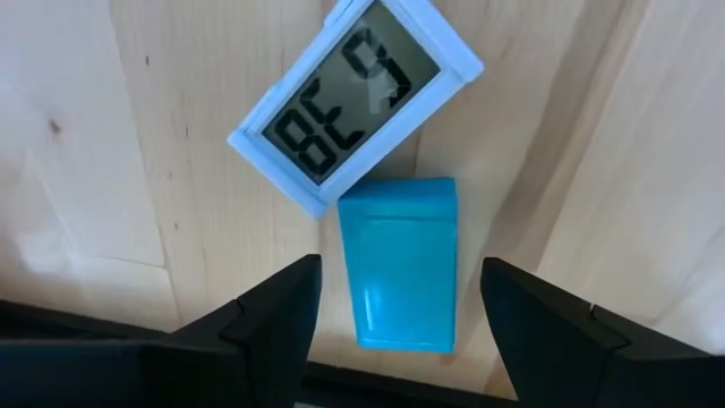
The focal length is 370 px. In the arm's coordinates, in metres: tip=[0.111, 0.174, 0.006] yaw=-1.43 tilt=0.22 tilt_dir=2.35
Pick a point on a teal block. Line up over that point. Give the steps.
Teal block: pixel (403, 263)
Going straight down, the gripper lands at: (399, 271)
Offset right in the picture ≈ 0.001 m
Offset up in the picture ≈ 0.005 m
Picture right, in the arm's axes = (cos(yaw), sin(yaw)) = (cos(-1.43), sin(-1.43)) = (0.140, -0.990)
Picture up, in the arm's axes = (-sin(yaw), cos(yaw)) = (0.990, 0.140)
Move = offset right * picture right + offset up * picture up = 0.001 * (0.140, -0.990) + 0.005 * (0.990, 0.140) = (0.005, 0.000) m
New position = tip + move = (0.111, 0.174) + (0.005, 0.000) = (0.116, 0.174) m
Distance to move = sqrt(0.005^2 + 0.000^2) = 0.005 m
Already lined up (within 0.02 m)? 0.005 < 0.02, so yes
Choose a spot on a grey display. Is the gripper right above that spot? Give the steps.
Grey display: pixel (354, 99)
Going straight down, the gripper lands at: (399, 271)
Offset right in the picture ≈ -0.013 m
Offset up in the picture ≈ 0.049 m
Picture right, in the arm's axes = (cos(yaw), sin(yaw)) = (cos(-1.43), sin(-1.43)) = (0.140, -0.990)
Picture up, in the arm's axes = (-sin(yaw), cos(yaw)) = (0.990, 0.140)
Move = offset right * picture right + offset up * picture up = -0.013 * (0.140, -0.990) + 0.049 * (0.990, 0.140) = (0.047, 0.020) m
New position = tip + move = (0.111, 0.174) + (0.047, 0.020) = (0.158, 0.194) m
Distance to move = sqrt(0.047^2 + 0.020^2) = 0.051 m
Lined up (within 0.02 m)? 0.051 >= 0.02, so no
